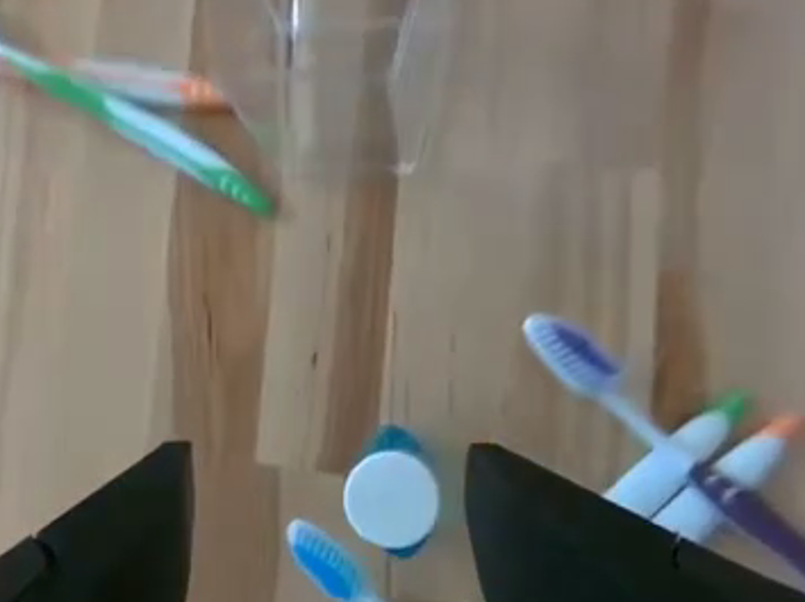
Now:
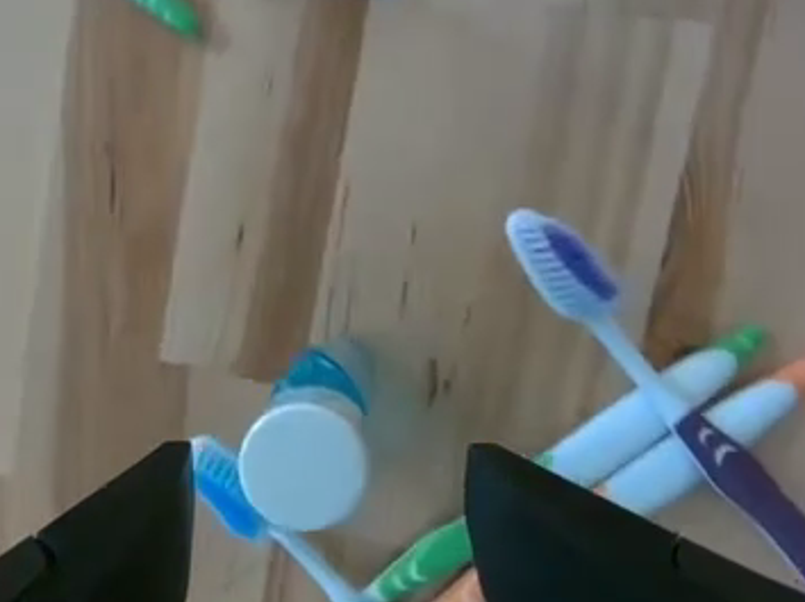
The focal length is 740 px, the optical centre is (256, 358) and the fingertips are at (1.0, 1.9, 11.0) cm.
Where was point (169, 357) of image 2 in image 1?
[263, 459]
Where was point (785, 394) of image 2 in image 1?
[777, 444]
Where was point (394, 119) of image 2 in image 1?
[427, 260]
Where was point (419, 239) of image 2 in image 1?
[457, 348]
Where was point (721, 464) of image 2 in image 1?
[732, 503]
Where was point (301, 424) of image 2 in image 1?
[385, 465]
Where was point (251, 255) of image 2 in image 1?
[324, 373]
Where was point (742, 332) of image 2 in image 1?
[731, 397]
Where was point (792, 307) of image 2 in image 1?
[769, 374]
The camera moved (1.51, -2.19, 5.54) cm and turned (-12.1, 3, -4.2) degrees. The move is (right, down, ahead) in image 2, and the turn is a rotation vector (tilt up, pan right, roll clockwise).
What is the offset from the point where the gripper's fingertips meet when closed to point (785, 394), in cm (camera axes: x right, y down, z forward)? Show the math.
In image 1: (777, 444)
Lens distortion: small
With the camera's turn undone = (777, 444) rotated by (12.1, -3, 4.2) degrees = (716, 322)
Parallax in y = 322 - 394 = -72 px
Pixels from centre = 322 - 358 = -36 px
Depth = (focal length × move down - pixels from centre × move ahead) / parallax = (740 × (-2.19) - (-36) × 5.54) / (-72) = (-1620.6 - (-199.44)) / (-72) = -1421.16 / (-72) = 19.7 cm
Right of the camera ≈ 14.3 cm
Down from the camera ≈ 1.0 cm
From the fingertips = (right, down, depth) - fingertips = (14.3, 1.0, 19.7) - (1.0, 1.9, 11.0) = (13.3, -0.9, 8.7) cm
Between the fingers? no
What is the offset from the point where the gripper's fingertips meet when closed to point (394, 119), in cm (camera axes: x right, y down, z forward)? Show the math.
In image 1: (427, 260)
Lens distortion: small
With the camera's turn undone = (427, 260) rotated by (12.1, -3, 4.2) degrees = (407, 108)
Parallax in x = 407 - 394 = 13 px
Pixels from centre = 407 - 256 = 151 px
Depth = (focal length × move right - pixels from centre × move ahead) / parallax = (740 × 1.51 - 151 × 5.54) / 13 = (1117.4 - 836.54) / 13 = 280.86 / 13 = 21.6 cm
Right of the camera = (x - centre x) × depth / focal length = (394 - 256) × 21.6 / 740 = 4.0 cm
Down from the camera = (y - centre y) × depth / focal length = (119 - 358) × 21.6 / 740 = -7.0 cm
From the fingertips = (right, down, depth) - fingertips = (4.0, -7.0, 21.6) - (1.0, 1.9, 11.0) = (3.0, -8.9, 10.6) cm
Between the fingers? no
